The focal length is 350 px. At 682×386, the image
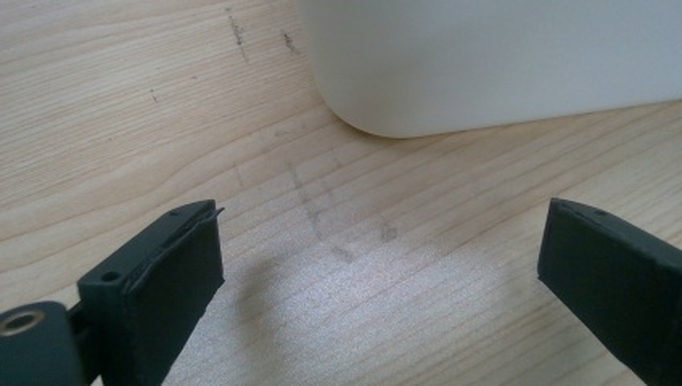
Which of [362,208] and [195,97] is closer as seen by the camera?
[362,208]

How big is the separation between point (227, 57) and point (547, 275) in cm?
15.1

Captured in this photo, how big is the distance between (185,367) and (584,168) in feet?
0.471

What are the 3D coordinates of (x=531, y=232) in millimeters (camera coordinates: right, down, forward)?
(61, 13, 111)

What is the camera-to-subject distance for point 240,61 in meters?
0.155

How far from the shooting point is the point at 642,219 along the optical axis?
0.359 feet

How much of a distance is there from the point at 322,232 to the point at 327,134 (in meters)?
0.040

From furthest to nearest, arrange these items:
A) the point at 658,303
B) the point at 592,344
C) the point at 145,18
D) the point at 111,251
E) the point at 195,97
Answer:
the point at 145,18
the point at 195,97
the point at 111,251
the point at 592,344
the point at 658,303

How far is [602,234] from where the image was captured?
71mm

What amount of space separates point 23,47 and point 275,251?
17.2cm

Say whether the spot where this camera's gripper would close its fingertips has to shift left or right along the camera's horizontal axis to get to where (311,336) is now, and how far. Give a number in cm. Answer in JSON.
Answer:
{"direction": "left", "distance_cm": 1.9}

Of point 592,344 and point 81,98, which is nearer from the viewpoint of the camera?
point 592,344

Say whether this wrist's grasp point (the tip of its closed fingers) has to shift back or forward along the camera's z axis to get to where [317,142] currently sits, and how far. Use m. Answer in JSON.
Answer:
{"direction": "forward", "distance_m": 0.020}

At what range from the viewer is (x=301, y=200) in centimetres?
12.2

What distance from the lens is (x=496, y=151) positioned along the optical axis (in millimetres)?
126

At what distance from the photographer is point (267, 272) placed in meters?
0.110

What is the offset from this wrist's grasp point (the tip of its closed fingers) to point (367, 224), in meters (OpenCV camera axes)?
(-0.002, 0.004, 0.003)

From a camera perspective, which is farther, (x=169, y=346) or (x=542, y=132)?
(x=542, y=132)

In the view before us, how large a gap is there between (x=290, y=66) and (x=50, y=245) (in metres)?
0.112

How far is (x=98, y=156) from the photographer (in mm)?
136

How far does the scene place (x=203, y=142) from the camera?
0.136 metres

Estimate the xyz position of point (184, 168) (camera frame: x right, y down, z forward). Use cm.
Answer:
(-5.9, -0.9, 13.1)

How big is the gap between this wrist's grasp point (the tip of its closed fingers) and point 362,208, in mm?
7

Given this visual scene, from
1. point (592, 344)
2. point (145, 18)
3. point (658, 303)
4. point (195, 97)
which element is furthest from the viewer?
point (145, 18)

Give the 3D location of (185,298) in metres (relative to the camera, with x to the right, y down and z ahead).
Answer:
(-0.033, 0.023, 0.074)

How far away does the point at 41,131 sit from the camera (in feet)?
0.474

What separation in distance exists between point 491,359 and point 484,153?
0.068 metres
